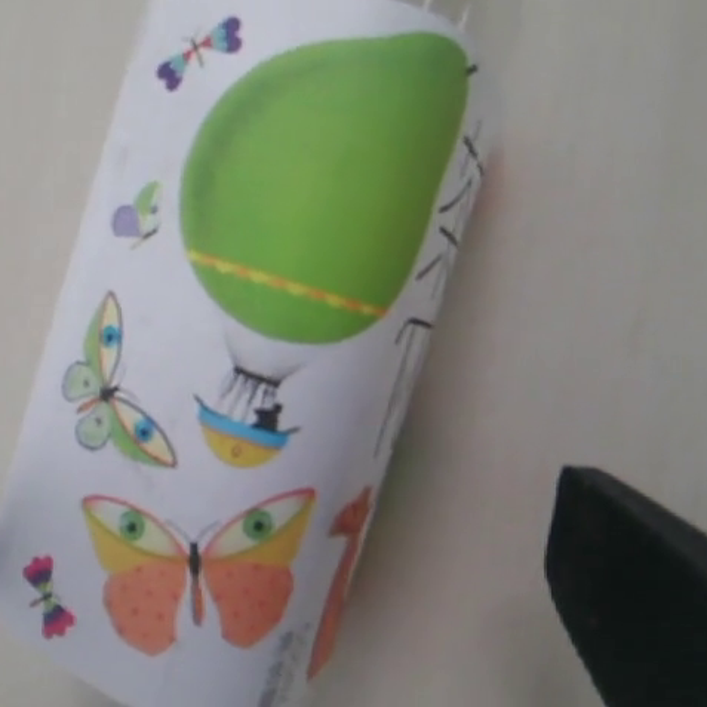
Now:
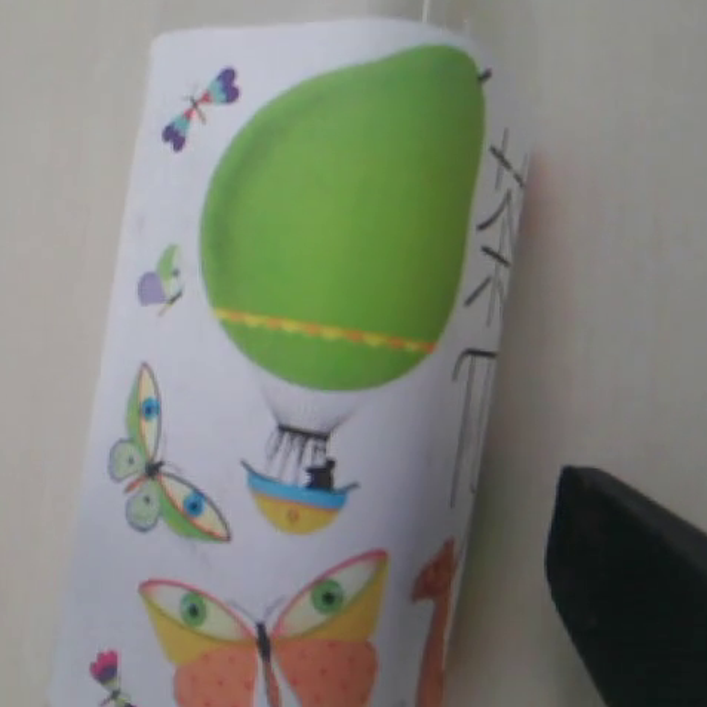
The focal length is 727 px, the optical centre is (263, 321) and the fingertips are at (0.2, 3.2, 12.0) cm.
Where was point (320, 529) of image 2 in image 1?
[259, 465]
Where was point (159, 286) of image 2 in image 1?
[135, 220]
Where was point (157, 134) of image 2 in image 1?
[152, 69]
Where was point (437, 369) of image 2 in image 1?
[385, 334]
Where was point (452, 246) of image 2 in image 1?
[416, 224]
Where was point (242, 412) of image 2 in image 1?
[201, 351]
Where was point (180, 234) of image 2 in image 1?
[162, 173]
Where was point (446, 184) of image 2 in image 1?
[421, 165]
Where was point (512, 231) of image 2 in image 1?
[466, 215]
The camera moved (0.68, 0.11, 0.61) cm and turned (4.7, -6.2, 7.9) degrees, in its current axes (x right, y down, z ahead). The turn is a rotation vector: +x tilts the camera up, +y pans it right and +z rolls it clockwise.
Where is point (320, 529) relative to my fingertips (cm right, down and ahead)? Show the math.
Same point in image 1: (259, 465)
Lens distortion: small
With the camera's turn undone = (259, 465) rotated by (-4.7, 6.2, -7.9) degrees = (363, 523)
Shift in x = 363 - 320 = 43 px
Pixels from centre = 363 - 263 = 100 px
Depth = (focal length * move right - pixels from centre * move ahead) / shift = (727 * 0.68 - 100 * 0.61) / 43 = (494.36 - 61) / 43 = 433.36 / 43 = 10.1 cm
Right of the camera = (x - centre x) * depth / focal length = (320 - 263) * 10.1 / 727 = 0.8 cm
Down from the camera = (y - centre y) * depth / focal length = (529 - 321) * 10.1 / 727 = 2.9 cm
Offset = (right, down, depth) - fingertips = (0.8, 2.9, 10.1) - (0.2, 3.2, 12.0) = (0.6, -0.3, -1.9) cm
Between the fingers? yes
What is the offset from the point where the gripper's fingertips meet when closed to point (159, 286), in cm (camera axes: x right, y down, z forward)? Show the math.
Same point in image 1: (135, 220)
Lens distortion: small
With the camera's turn undone = (135, 220) rotated by (-4.7, 6.2, -7.9) degrees = (207, 294)
Shift in x = 207 - 159 = 48 px
Pixels from centre = 207 - 263 = -56 px
Depth = (focal length * move right - pixels from centre * move ahead) / shift = (727 * 0.68 - (-56) * 0.61) / 48 = (494.36 - (-34.16)) / 48 = 528.52 / 48 = 11.0 cm
Right of the camera = (x - centre x) * depth / focal length = (159 - 263) * 11.0 / 727 = -1.6 cm
Down from the camera = (y - centre y) * depth / focal length = (286 - 321) * 11.0 / 727 = -0.5 cm
Offset = (right, down, depth) - fingertips = (-1.6, -0.5, 11.0) - (0.2, 3.2, 12.0) = (-1.8, -3.7, -1.0) cm
Between the fingers? no
